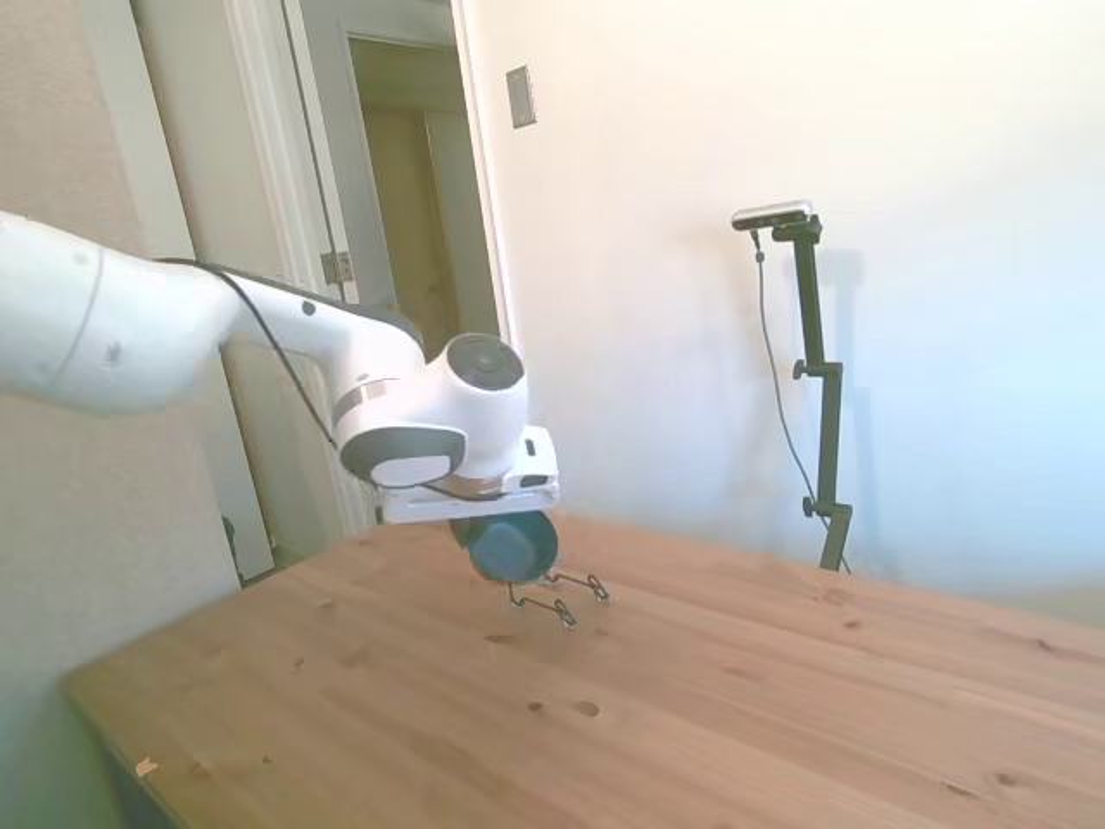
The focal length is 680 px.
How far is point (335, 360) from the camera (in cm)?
63.7
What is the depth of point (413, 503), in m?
0.738
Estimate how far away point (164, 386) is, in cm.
46.1
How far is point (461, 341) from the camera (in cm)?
60.6
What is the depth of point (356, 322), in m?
0.639
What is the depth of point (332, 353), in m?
0.640
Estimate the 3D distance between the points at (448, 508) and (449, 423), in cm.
18.4
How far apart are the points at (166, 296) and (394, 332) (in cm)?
22.2
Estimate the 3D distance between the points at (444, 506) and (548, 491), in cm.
11.6
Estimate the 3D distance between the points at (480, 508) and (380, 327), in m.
0.239
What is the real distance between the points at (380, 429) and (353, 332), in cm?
11.3
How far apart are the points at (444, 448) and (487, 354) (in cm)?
9.1
